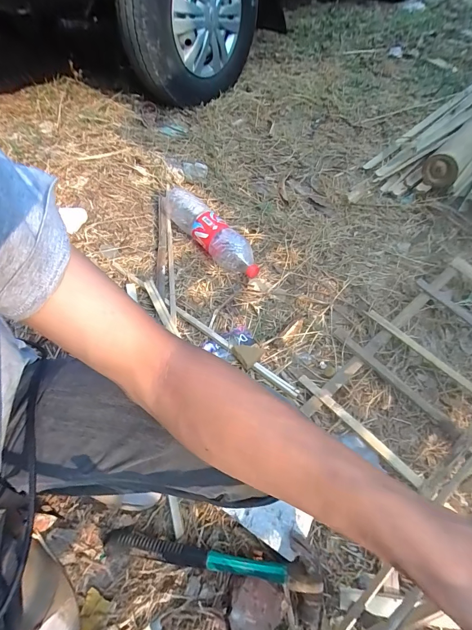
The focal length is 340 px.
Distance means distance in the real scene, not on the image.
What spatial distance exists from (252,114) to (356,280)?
81.9 centimetres

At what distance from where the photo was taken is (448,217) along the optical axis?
2.861 ft

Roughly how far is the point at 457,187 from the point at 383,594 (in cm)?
90.5

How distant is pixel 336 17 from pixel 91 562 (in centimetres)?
235.7

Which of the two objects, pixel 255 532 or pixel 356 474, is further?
pixel 255 532

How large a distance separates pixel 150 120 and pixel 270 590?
1345 mm

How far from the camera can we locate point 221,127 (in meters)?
1.19

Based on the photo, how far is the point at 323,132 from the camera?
1.13 meters

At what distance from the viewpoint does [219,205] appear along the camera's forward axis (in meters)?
0.94

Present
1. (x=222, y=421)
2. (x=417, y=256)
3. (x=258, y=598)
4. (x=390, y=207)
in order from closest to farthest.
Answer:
(x=222, y=421) < (x=258, y=598) < (x=417, y=256) < (x=390, y=207)

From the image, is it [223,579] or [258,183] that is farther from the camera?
[258,183]

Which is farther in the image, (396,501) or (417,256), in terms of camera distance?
(417,256)

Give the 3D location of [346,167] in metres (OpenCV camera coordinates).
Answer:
(0.335, -0.448, 1.016)

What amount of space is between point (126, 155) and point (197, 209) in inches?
13.92

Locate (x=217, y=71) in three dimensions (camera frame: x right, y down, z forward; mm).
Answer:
(-70, -923, 1275)

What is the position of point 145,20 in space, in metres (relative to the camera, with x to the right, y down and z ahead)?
(-0.268, -0.872, 0.994)

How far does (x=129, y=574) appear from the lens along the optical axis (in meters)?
0.51

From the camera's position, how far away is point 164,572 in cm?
51.7

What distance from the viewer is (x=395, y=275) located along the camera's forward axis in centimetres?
78.5

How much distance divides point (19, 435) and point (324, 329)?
558 mm

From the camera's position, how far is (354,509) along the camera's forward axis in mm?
200

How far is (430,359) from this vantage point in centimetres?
65.2

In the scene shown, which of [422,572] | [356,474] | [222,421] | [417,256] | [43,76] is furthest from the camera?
[43,76]
